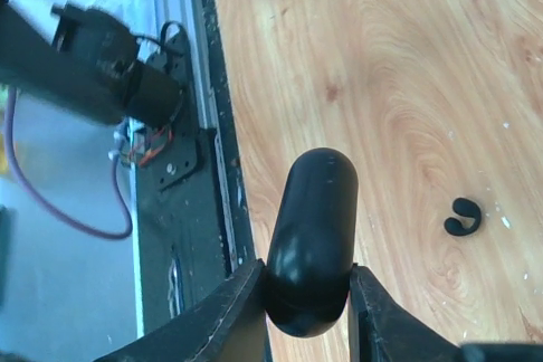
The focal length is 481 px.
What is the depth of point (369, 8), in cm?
43.6
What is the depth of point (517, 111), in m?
0.334
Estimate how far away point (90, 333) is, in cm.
54.1
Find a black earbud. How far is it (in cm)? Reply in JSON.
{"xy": [463, 210], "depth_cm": 32.7}
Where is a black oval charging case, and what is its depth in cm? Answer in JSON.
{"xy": [309, 230], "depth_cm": 13.1}
